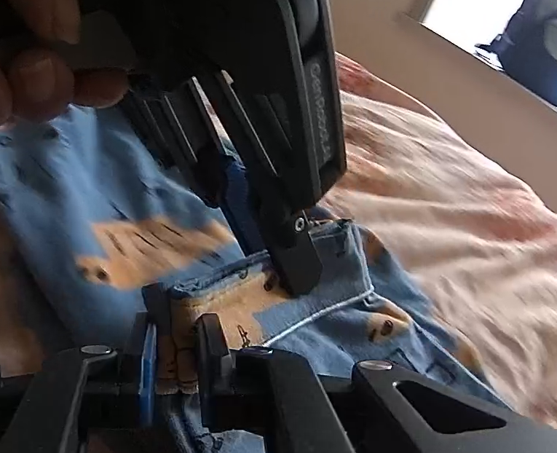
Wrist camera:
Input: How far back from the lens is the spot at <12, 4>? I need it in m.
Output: ~0.122m.
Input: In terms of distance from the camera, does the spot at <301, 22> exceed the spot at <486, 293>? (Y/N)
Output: N.
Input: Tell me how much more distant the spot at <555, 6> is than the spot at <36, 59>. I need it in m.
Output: ~1.325m.
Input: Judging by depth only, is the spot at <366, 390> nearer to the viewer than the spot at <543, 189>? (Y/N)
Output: Y.
